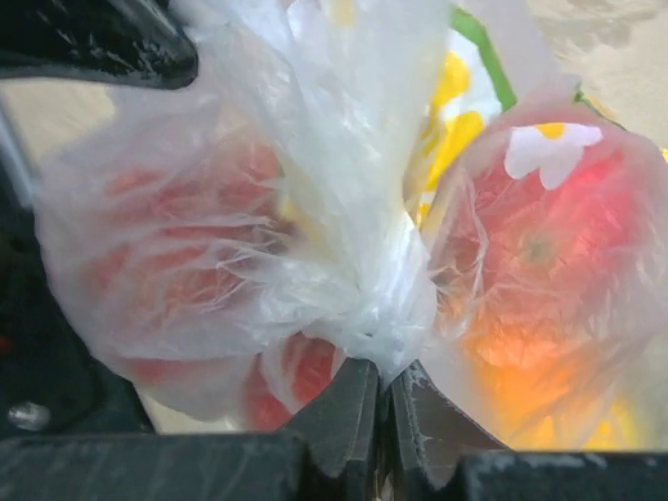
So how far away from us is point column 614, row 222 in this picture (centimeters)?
Depth: 16.2 cm.
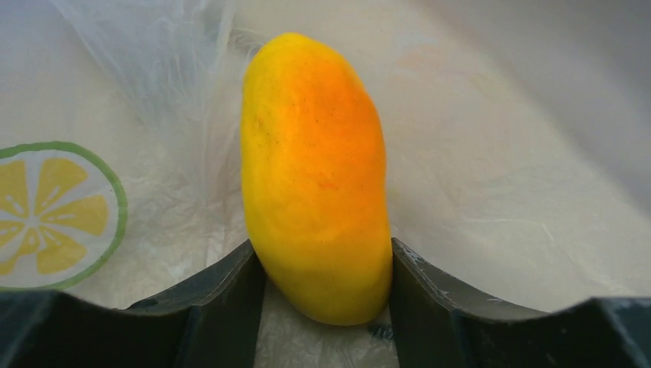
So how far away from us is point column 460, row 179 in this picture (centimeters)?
Depth: 17.5 cm.
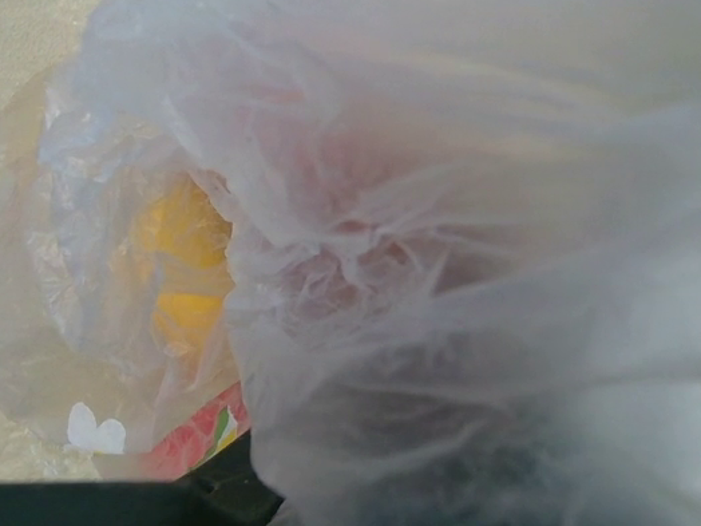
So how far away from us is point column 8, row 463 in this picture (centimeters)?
Depth: 29.1 cm.
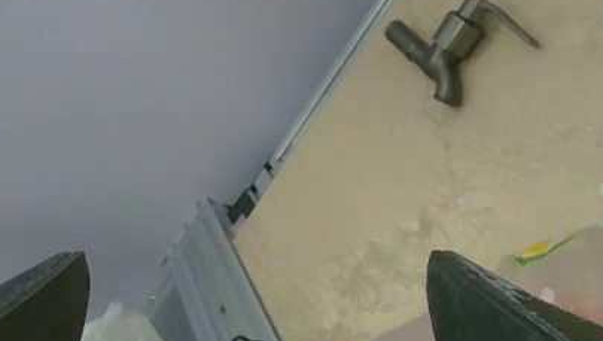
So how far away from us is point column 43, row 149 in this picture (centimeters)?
Depth: 60.4 cm.
